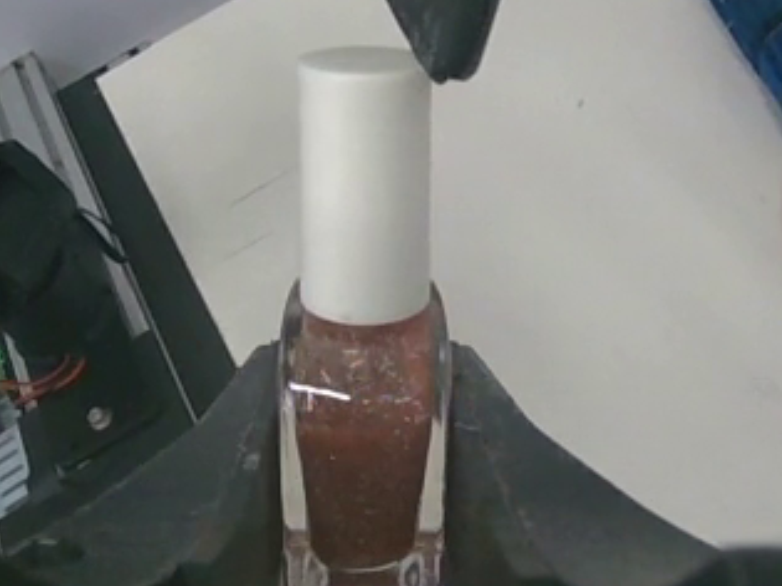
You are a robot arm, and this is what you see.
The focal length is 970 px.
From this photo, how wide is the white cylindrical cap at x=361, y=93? Approximately 15 mm.
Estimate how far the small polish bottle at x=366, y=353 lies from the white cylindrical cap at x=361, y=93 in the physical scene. Approximately 31 mm.
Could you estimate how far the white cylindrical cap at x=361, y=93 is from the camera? Approximately 107 mm.
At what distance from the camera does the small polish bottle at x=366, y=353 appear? Approximately 116 mm.
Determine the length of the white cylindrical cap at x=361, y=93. Approximately 33 mm.
